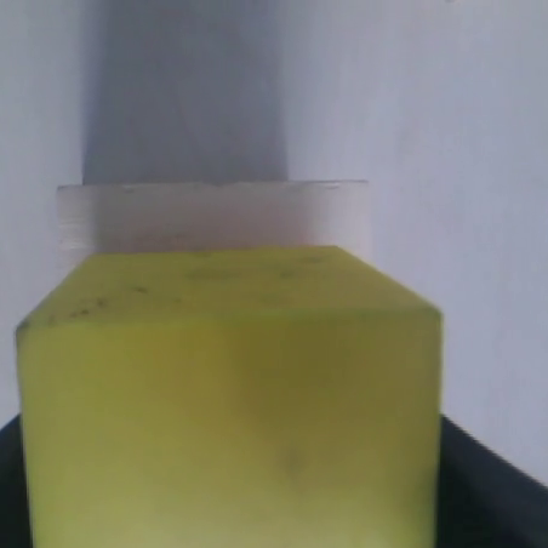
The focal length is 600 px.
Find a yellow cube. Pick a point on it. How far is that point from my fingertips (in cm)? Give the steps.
Where the fingertips would meet: at (225, 434), depth: about 12.0 cm
Yellow cube: at (194, 387), depth: about 7.8 cm
Ahead = object depth - fingertip depth = 7.8 - 12.0 = -4.2 cm
Right of the fingertips: about -0.5 cm
Down from the fingertips: about -1.8 cm
Distance = sqrt(ahead^2 + right^2 + down^2) = sqrt((-4.2)^2 + (-0.5)^2 + (-1.8)^2) = 4.6 cm
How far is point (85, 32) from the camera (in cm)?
22.1
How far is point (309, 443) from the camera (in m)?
0.080
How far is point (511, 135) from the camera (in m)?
0.251
